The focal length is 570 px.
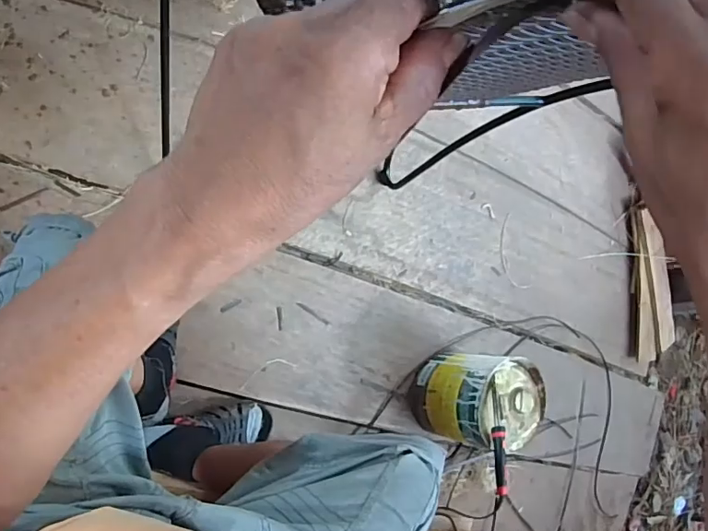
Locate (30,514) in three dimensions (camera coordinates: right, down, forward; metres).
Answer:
(-0.252, 0.199, 0.364)

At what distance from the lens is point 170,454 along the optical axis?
734 mm

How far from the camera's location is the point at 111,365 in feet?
0.678

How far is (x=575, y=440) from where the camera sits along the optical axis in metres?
1.304

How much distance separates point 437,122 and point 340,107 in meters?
1.045

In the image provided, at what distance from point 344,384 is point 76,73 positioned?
2.344 feet

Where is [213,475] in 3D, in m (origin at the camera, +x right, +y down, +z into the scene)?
(-0.183, 0.282, 0.706)

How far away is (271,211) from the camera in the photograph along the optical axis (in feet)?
0.640

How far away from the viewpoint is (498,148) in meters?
1.231

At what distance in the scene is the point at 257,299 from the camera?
3.071ft

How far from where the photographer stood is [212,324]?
89.7 centimetres

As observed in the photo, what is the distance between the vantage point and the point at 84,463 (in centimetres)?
43.5

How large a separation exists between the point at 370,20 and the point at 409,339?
3.086 ft

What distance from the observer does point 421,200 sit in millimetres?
1112

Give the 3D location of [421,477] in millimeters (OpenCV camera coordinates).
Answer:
(82, 239, 615)
